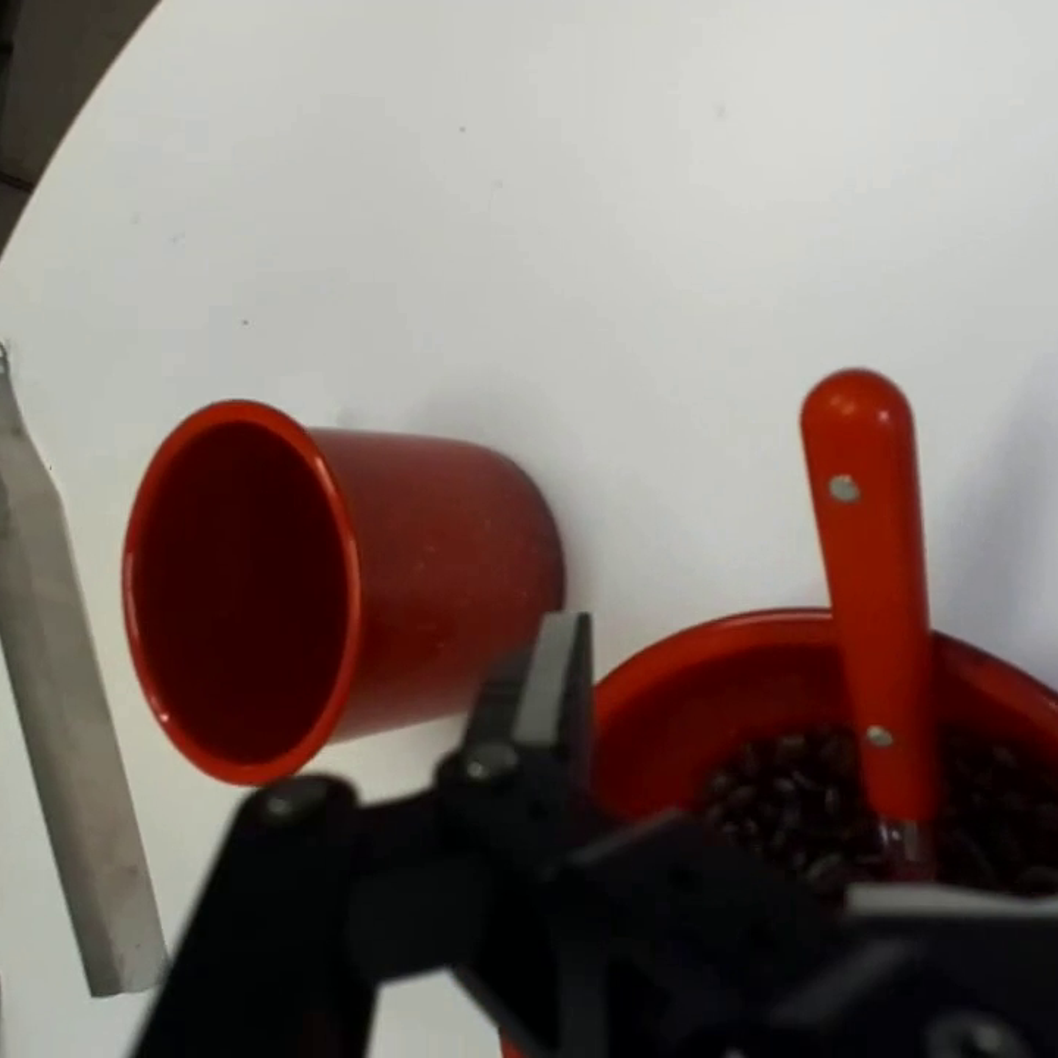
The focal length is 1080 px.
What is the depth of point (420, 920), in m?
0.112
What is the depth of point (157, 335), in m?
0.412
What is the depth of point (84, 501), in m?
0.449
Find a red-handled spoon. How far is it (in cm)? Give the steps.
Pixel: (879, 588)
Opposite edges: (836, 630), (929, 619)
Size in the image = √((929 - 836)² + (630 - 619)²) = 94 px
Real size ≈ 1.6 cm
Distance from the camera = focal length × real size / size in the image = 1080 × 1.6 / 94 = 18.4 cm
